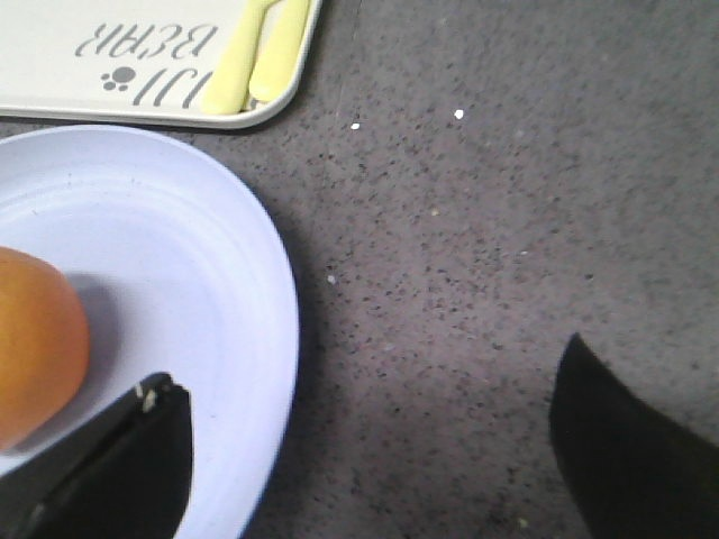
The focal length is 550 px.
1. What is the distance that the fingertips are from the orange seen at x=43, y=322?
Approximately 5.4 inches.
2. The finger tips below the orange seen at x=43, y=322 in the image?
Yes.
